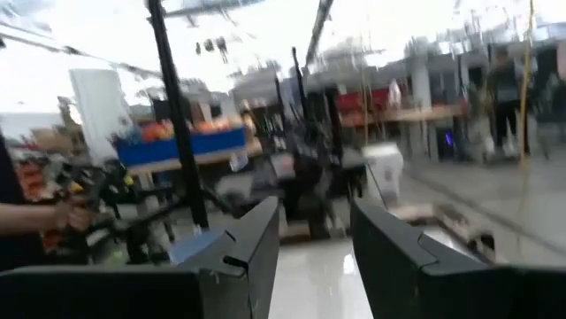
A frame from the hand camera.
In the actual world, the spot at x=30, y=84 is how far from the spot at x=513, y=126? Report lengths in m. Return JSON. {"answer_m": 6.46}
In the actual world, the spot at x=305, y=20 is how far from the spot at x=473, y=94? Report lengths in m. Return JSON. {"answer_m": 2.88}
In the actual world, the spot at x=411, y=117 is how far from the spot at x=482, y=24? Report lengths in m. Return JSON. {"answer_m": 1.67}
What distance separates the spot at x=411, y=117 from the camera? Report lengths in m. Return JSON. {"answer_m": 4.90}
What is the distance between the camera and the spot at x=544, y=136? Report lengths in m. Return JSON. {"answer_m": 4.46}
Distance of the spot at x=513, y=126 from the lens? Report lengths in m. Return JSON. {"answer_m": 4.13}
